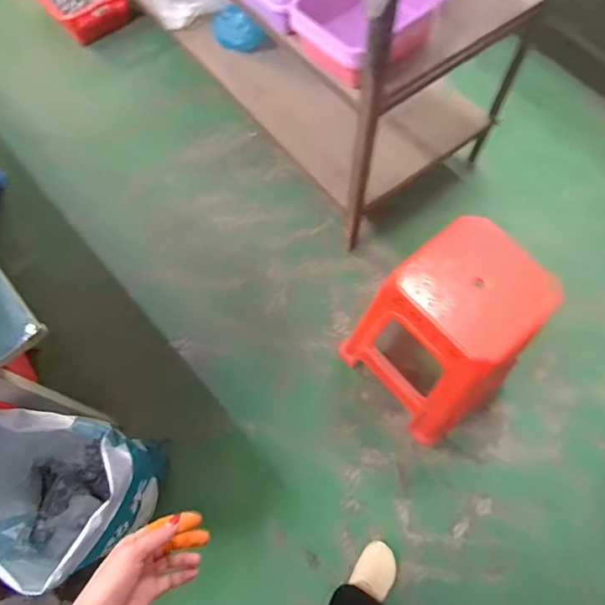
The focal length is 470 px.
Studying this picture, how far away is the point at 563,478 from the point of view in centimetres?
131.0

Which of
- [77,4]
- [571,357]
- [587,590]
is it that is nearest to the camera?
[587,590]

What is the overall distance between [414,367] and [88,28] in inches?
70.08

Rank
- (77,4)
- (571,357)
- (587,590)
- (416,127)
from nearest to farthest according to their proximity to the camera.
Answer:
(587,590), (571,357), (416,127), (77,4)

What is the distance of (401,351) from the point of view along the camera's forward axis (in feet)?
4.55

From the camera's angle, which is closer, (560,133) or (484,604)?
(484,604)

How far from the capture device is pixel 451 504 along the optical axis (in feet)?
4.34

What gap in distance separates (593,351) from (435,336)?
680 mm

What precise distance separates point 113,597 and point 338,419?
1.10m

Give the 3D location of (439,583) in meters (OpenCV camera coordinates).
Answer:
(0.369, 0.758, 1.237)

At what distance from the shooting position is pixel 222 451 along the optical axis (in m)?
1.36

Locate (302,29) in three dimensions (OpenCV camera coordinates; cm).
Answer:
(0.1, -60.2, 107.4)

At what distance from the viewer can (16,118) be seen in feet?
5.91

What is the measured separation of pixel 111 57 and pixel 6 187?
698mm

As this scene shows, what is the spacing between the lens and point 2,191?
1.63 meters

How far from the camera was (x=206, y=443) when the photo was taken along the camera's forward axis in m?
1.39

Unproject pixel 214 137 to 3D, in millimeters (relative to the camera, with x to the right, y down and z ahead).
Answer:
(-327, -613, 1792)

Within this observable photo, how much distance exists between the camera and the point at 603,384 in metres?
1.37

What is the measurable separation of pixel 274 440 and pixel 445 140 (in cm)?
113.6

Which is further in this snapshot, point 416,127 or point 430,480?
point 416,127

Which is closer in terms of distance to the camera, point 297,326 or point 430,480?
point 430,480

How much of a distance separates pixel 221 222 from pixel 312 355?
1.870 feet

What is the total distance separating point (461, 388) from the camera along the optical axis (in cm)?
106.0
